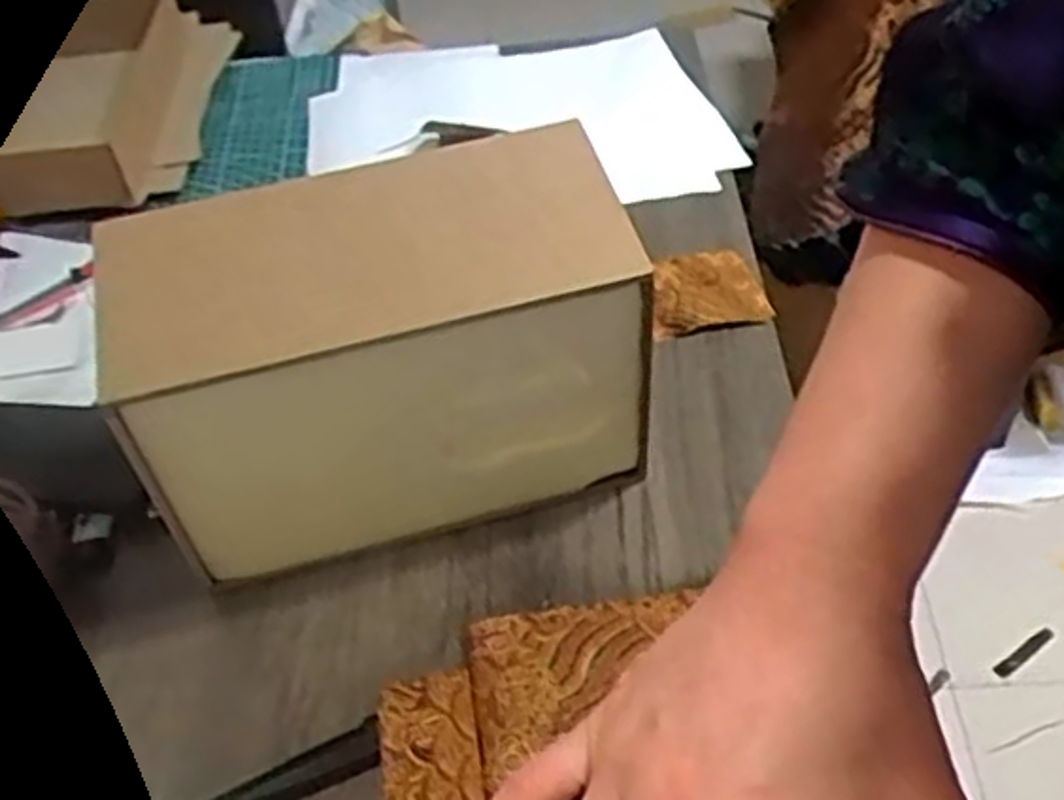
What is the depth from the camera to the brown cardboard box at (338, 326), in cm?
60.9
